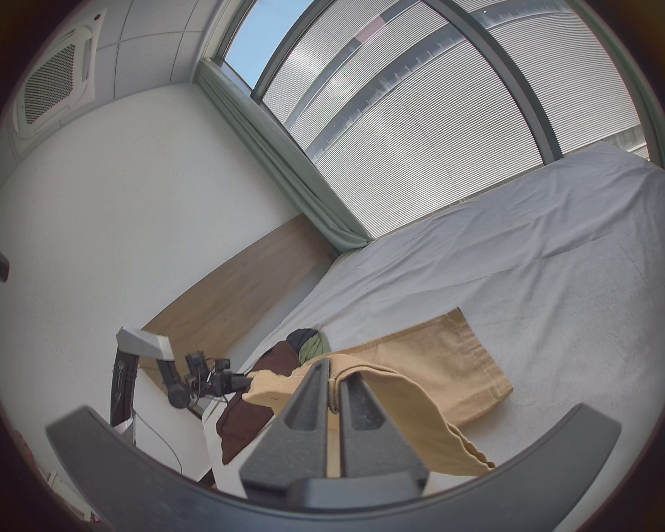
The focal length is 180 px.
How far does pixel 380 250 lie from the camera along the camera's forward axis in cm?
101.4

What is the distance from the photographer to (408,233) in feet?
3.154

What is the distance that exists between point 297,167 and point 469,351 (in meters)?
1.344

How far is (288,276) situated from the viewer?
1.182m

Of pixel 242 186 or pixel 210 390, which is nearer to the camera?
pixel 210 390

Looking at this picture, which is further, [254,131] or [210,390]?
[254,131]

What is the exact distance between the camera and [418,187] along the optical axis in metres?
0.992

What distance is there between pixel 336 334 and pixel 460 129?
1195 millimetres

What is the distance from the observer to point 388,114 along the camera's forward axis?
2.746ft

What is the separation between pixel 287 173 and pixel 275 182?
201mm

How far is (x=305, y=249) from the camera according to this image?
1.327 m

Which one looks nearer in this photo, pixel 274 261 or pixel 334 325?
pixel 334 325

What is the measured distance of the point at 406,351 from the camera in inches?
13.32

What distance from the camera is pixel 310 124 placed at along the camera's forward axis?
109.9 cm

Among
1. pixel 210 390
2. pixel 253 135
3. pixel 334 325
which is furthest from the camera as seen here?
pixel 253 135

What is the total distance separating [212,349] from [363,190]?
1341 mm

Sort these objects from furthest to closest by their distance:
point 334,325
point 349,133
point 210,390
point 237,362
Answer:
point 349,133, point 237,362, point 334,325, point 210,390

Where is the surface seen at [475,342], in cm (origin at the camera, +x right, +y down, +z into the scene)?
(25.6, 13.4, 25.1)

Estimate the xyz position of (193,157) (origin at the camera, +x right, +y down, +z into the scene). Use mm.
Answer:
(-996, -791, 974)

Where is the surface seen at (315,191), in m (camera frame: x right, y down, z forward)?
(-0.116, -0.538, 1.230)

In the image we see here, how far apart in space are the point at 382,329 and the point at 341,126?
4.061 ft

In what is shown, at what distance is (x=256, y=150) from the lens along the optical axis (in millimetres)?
1199

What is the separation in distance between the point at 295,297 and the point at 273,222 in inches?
22.27
